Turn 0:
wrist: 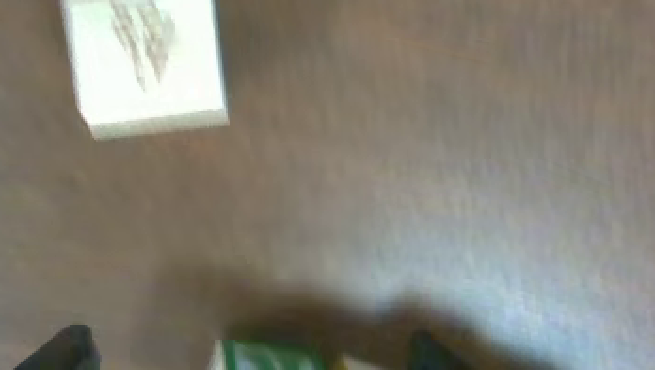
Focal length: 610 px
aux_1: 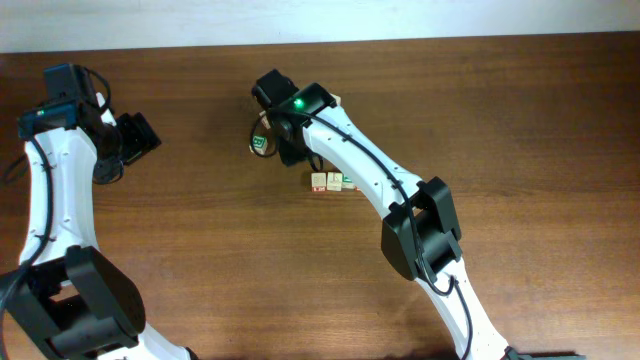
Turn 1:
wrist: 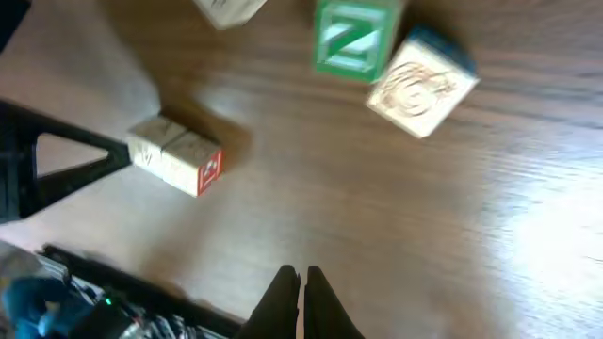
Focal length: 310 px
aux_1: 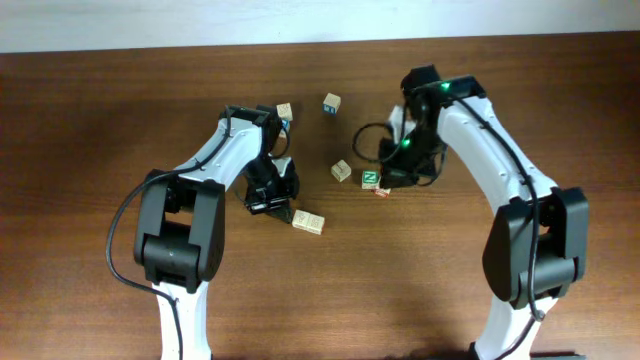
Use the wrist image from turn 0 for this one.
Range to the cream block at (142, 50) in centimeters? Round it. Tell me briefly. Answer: I'd say 12 centimeters.
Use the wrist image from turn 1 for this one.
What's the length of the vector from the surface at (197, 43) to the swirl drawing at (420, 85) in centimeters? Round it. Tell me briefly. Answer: Somewhere around 14 centimeters.
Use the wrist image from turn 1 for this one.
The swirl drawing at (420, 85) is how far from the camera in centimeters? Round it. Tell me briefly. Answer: The swirl drawing at (420, 85) sits about 13 centimeters away.
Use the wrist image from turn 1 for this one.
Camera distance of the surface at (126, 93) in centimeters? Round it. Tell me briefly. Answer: Roughly 24 centimeters from the viewpoint.
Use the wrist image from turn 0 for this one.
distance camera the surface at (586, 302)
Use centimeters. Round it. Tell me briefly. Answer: About 20 centimeters.
